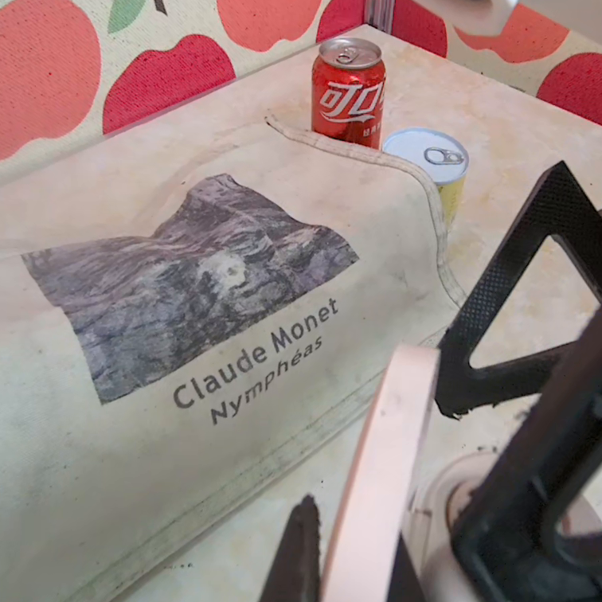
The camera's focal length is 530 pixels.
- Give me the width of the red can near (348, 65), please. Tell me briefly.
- Just about 6.0 cm.
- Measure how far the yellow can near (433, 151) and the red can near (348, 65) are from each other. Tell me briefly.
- They're about 9.9 cm apart.
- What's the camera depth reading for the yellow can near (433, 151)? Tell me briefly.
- I'd estimate 46.1 cm.
